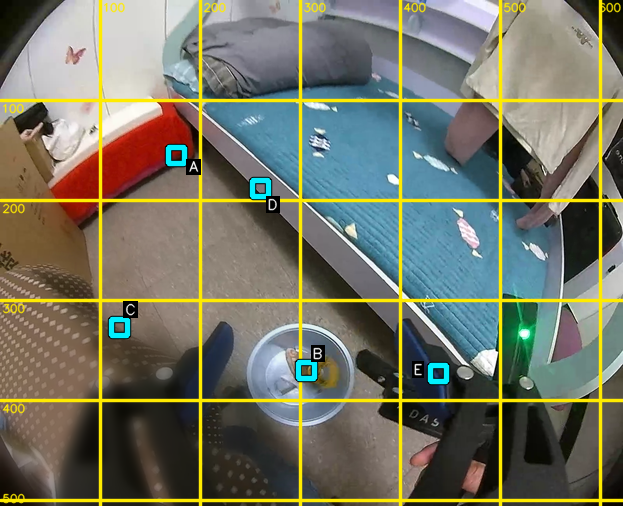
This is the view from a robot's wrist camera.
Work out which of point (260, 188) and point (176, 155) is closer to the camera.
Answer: point (260, 188)
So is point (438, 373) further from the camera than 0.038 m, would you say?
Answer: yes
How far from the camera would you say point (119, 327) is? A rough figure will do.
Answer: 0.67 m
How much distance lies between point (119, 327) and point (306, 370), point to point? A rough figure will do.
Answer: 0.73 m
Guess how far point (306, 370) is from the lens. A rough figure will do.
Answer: 0.66 m
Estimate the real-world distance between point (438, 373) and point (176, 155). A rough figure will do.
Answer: 1.36 m
